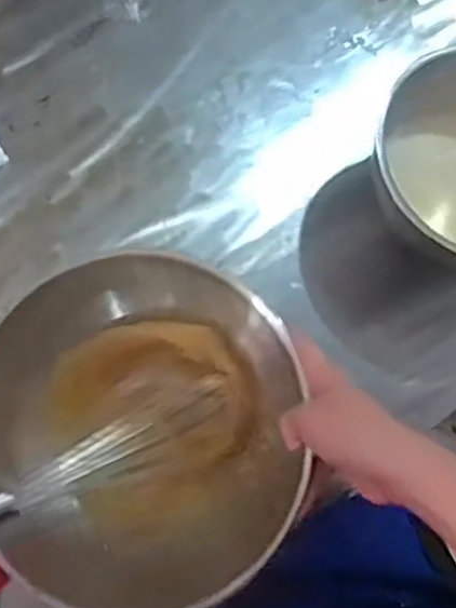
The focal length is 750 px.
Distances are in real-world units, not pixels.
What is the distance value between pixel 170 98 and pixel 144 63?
0.151 ft

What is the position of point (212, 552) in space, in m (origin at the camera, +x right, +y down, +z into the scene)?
(-0.013, 0.180, 0.566)

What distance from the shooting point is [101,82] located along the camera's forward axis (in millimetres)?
674

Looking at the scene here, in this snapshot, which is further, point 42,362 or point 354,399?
point 42,362

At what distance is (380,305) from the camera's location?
67.8 cm

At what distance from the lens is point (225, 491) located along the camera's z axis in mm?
571

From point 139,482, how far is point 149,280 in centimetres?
15.0

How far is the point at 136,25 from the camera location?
69.7 cm

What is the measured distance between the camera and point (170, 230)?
65.6 centimetres

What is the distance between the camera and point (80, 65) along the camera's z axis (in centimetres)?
67.3

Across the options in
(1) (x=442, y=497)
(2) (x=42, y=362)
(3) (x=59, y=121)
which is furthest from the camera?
(3) (x=59, y=121)

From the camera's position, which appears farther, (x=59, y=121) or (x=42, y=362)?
(x=59, y=121)

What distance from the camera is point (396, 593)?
51.0 cm

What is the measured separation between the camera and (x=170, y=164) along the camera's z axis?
66.5 cm

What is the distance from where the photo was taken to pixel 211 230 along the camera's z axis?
0.669 meters

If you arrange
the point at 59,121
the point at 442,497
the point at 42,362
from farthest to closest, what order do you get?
the point at 59,121 → the point at 42,362 → the point at 442,497

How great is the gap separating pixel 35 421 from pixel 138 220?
19.9 cm

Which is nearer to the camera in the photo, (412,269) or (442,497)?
(442,497)

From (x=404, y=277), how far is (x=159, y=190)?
0.227 m

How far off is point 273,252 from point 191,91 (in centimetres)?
17.3

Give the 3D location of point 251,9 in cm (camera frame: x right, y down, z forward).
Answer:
(2.3, -29.4, 73.4)

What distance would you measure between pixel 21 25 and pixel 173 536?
47.9 centimetres

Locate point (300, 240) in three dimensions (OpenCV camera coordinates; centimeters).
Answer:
(6.3, -5.7, 66.8)
